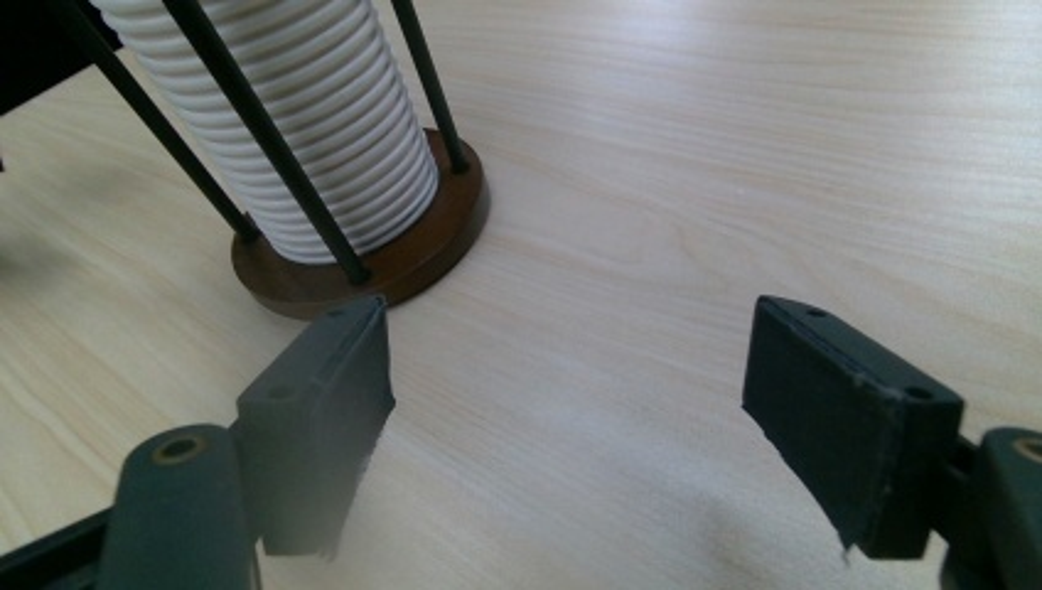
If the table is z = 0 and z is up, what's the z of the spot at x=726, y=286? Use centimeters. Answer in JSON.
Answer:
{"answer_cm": 0.0}
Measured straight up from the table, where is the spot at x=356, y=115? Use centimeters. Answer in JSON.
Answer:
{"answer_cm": 5.9}
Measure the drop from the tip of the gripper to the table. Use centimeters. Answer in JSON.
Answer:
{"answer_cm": 4.9}
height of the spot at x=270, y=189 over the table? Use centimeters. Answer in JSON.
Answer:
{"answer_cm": 4.7}
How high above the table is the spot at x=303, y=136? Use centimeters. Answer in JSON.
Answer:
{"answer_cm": 6.1}
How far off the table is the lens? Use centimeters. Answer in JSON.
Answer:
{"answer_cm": 14.0}
